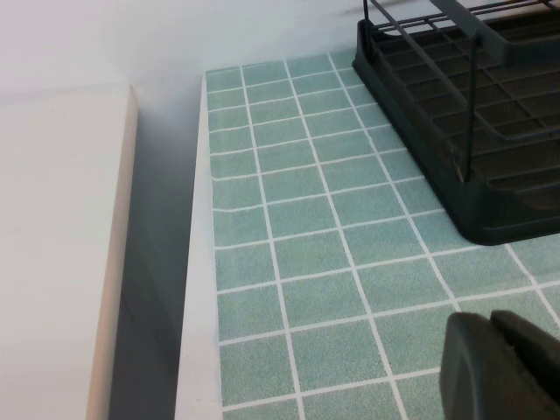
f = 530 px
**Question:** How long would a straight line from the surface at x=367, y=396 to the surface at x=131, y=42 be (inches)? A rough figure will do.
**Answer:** 18 inches

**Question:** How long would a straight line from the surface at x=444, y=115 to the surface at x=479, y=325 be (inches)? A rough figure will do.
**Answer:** 15 inches

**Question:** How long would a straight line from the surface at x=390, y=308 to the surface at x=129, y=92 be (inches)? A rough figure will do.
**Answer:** 17 inches

